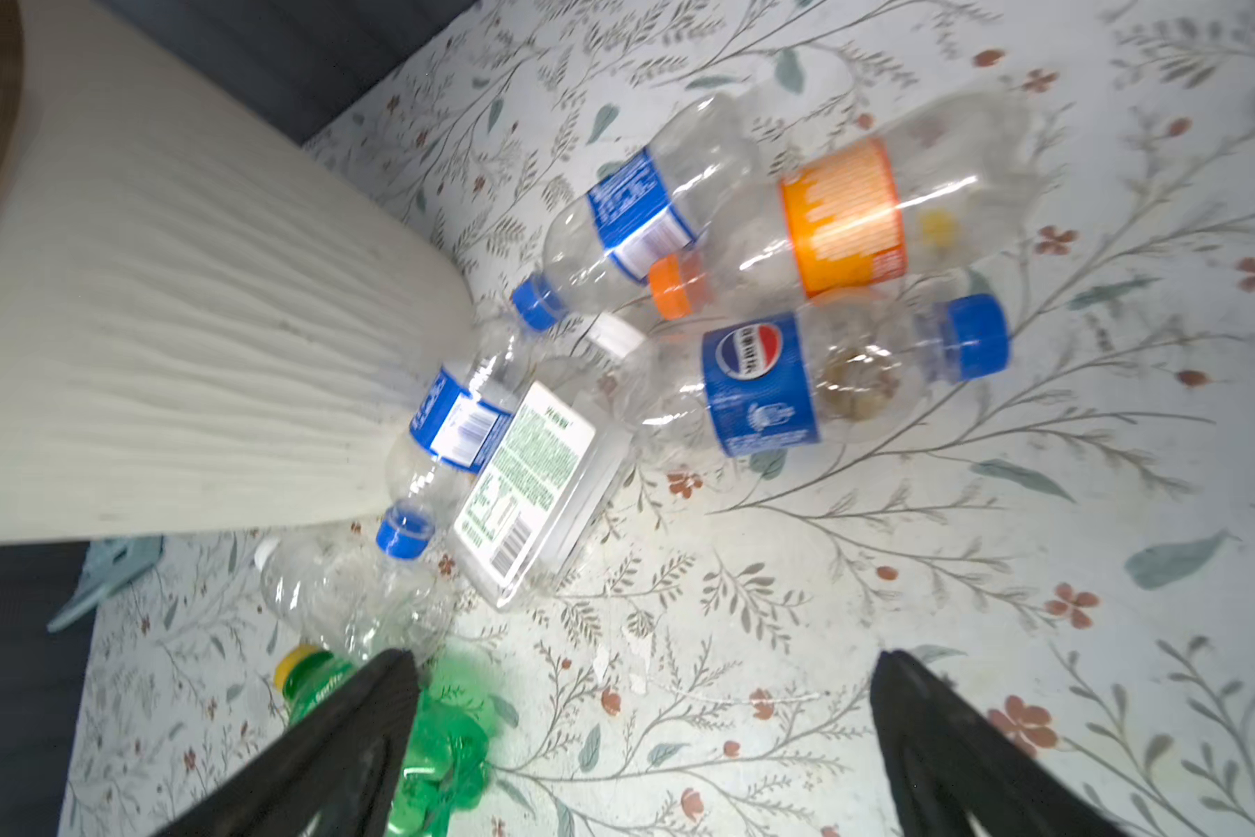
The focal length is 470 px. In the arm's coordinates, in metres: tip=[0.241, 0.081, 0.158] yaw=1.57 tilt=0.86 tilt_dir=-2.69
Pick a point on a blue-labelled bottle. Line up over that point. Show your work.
Blue-labelled bottle: at (643, 213)
Where the gripper would land: (781, 603)
Error right in the picture: about -0.042 m
Error up in the picture: about 0.175 m
Picture right, in the arm's axes = (cos(yaw), sin(yaw)) = (cos(1.57), sin(1.57)) = (0.001, 1.000)
Picture up, in the arm's axes = (-sin(yaw), cos(yaw)) = (-1.000, 0.001)
Move = error right * picture right + error up * picture up = -0.042 * (0.001, 1.000) + 0.175 * (-1.000, 0.001) = (-0.175, -0.042) m
Target = tip + move = (0.241, 0.081) + (-0.175, -0.042) = (0.066, 0.039) m
Length of the move = sqrt((-0.175)^2 + (-0.042)^2) = 0.180 m
Lined up before moving (within 0.02 m)? 0.180 >= 0.02, so no
